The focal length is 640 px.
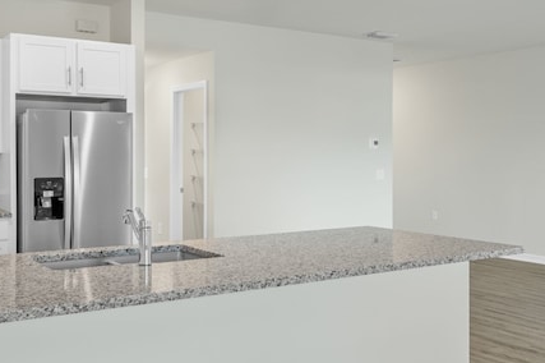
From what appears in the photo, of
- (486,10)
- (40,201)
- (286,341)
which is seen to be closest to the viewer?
(286,341)

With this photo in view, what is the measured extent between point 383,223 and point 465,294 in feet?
14.5

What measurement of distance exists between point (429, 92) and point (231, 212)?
4.11 metres

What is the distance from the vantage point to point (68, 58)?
4552 mm

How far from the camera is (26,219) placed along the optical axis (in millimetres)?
4280

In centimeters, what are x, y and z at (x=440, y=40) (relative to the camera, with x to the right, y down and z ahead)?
(186, -157, 723)

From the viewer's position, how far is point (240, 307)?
2.49m

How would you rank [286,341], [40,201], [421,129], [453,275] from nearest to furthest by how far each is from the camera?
1. [286,341]
2. [453,275]
3. [40,201]
4. [421,129]

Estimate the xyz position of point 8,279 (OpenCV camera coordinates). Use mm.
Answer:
(-887, 329, 2120)

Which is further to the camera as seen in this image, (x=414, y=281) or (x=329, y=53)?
(x=329, y=53)

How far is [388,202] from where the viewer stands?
7.68 meters

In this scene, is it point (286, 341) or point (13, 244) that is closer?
point (286, 341)

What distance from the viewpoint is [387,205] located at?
768 centimetres

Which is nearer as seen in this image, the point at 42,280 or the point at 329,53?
the point at 42,280

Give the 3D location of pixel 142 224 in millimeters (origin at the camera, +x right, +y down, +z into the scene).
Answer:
(-512, 168, 2510)

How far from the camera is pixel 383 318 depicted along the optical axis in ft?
9.69

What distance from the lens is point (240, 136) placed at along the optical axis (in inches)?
251

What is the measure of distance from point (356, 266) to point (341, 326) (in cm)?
42

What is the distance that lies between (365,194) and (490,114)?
7.05ft

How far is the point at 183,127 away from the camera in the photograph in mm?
7562

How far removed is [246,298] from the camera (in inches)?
98.7

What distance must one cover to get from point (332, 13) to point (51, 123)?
109 inches

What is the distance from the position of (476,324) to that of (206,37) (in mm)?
3437
